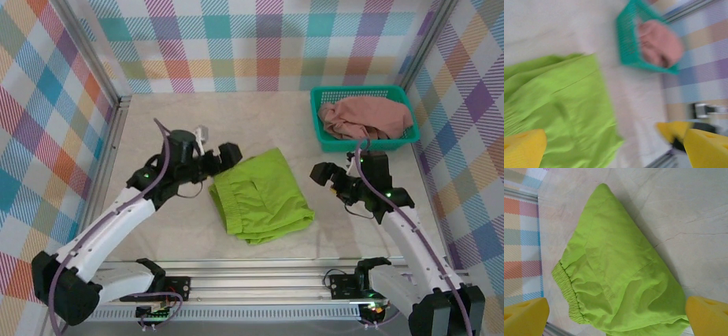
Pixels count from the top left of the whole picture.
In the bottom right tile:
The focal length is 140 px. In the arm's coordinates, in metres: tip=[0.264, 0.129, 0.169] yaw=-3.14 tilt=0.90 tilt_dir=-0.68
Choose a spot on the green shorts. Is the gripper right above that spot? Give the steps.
Green shorts: pixel (620, 284)
Going straight down, the gripper lands at: (691, 279)
Offset right in the picture ~ -0.098 m
Offset up in the picture ~ -0.010 m
Picture right, in the arm's axes = (cos(yaw), sin(yaw)) = (cos(-3.14), sin(-3.14)) = (-1.000, -0.002)
Picture up, in the arm's axes = (-sin(yaw), cos(yaw)) = (0.002, -1.000)
Move = offset right * picture right + offset up * picture up = -0.098 * (-1.000, -0.002) + (-0.010) * (0.002, -1.000) = (0.098, 0.010) m
New position = tip + move = (0.264, 0.129) + (0.098, 0.010) = (0.362, 0.139) m
Distance to move = sqrt(0.098**2 + 0.010**2) = 0.099 m
Lined up (within 0.02 m)? 0.099 >= 0.02, so no
